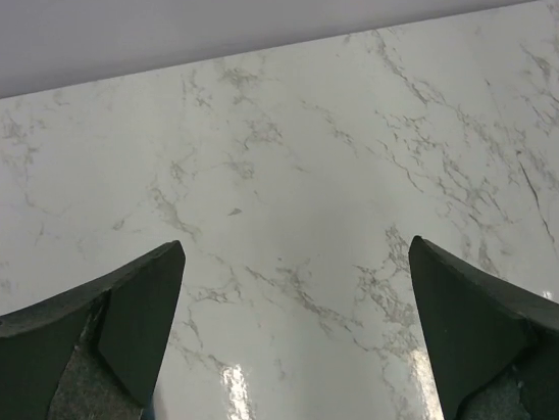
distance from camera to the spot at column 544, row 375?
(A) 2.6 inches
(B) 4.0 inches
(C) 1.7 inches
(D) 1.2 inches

A

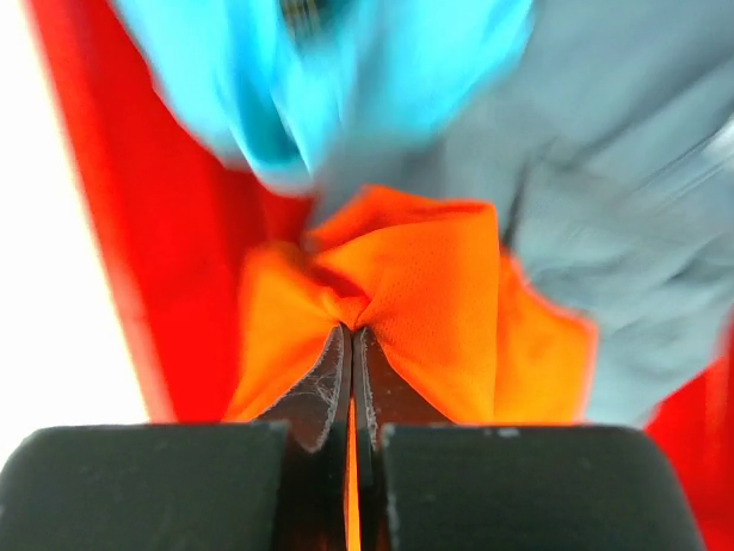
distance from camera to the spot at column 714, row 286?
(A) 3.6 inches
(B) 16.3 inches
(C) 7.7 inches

C

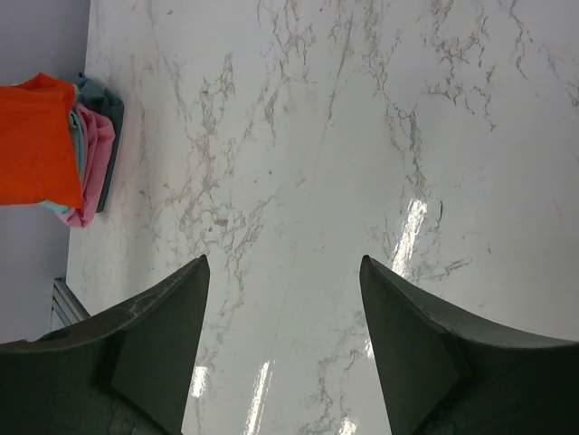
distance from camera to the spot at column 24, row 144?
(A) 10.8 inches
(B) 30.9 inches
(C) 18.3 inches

C

